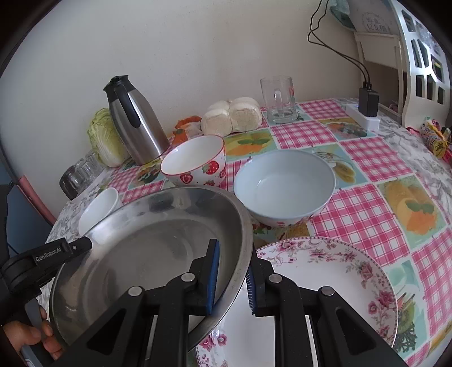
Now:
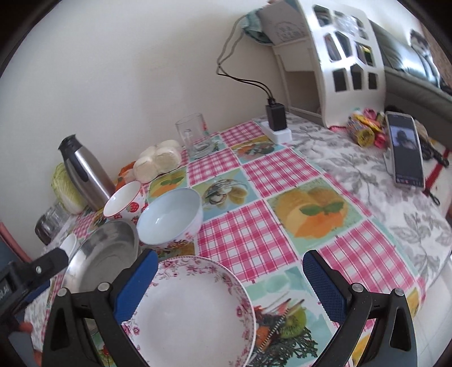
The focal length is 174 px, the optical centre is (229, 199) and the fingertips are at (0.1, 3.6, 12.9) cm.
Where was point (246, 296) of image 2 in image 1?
[391, 289]
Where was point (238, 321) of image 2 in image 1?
[371, 318]
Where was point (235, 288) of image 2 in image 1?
[374, 280]
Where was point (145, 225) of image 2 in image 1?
[244, 188]
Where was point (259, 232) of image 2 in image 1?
[376, 218]
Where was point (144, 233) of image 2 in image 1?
[245, 198]
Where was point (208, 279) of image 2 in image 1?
[336, 269]
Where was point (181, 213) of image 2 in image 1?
[300, 180]
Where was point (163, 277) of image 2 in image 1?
[272, 263]
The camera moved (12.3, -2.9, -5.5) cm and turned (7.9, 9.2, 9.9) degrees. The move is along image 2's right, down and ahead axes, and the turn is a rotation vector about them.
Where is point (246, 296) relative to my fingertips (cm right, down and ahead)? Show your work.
Same point in image 1: (391, 289)
Lens distortion: too large to triangulate
Depth by eye ≈ 15.1 cm
Right of the camera ≈ 1.7 cm
Down from the camera ≈ 9.5 cm
From the fingertips = (right, down, depth) − fingertips = (1.7, 9.5, 15.1) − (0.1, 3.6, 12.9) = (1.6, 5.9, 2.2) cm
Is that point where the fingertips would close? no
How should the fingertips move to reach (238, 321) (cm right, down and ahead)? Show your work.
Same point in image 1: (371, 318)
Lens distortion: too large to triangulate
Depth by eye ≈ 15.1 cm
Right of the camera ≈ 1.0 cm
Down from the camera ≈ 13.0 cm
From the fingertips = (right, down, depth) − fingertips = (1.0, 13.0, 15.1) − (0.1, 3.6, 12.9) = (0.9, 9.4, 2.2) cm
Is that point where the fingertips would close? no
